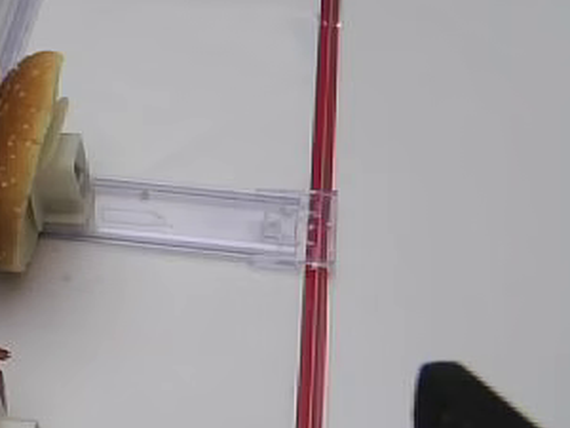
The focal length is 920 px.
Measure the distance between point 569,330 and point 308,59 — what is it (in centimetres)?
17.9

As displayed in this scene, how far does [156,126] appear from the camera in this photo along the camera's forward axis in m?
0.441

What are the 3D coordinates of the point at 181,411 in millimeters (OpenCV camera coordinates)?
(-40, 76, 360)

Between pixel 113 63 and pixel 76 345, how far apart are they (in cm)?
15.9

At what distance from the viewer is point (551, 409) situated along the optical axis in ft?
1.228

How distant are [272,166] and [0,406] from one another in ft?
0.560

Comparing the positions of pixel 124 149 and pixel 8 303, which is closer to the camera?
pixel 8 303

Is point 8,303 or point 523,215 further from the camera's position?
point 523,215

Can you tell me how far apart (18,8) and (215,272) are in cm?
19.5

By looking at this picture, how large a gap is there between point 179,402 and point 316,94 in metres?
0.174

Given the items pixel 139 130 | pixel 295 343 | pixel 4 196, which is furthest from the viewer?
pixel 139 130

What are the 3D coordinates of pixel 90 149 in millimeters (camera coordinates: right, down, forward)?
(-92, -30, 429)

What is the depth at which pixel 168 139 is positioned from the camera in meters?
0.437

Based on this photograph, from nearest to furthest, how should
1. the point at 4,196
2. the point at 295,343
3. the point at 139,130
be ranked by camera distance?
the point at 4,196 < the point at 295,343 < the point at 139,130

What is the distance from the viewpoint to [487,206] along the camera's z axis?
1.403 ft

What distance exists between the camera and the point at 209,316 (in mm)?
386

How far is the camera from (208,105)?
45.1cm

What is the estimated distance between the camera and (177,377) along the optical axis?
36.9 cm

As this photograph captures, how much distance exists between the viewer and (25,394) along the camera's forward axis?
35.8 cm

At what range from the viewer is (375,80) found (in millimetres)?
469

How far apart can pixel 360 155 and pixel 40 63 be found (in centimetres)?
15.8

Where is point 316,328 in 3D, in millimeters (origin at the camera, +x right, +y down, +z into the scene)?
(12, 46, 385)

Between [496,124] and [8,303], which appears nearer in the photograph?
[8,303]
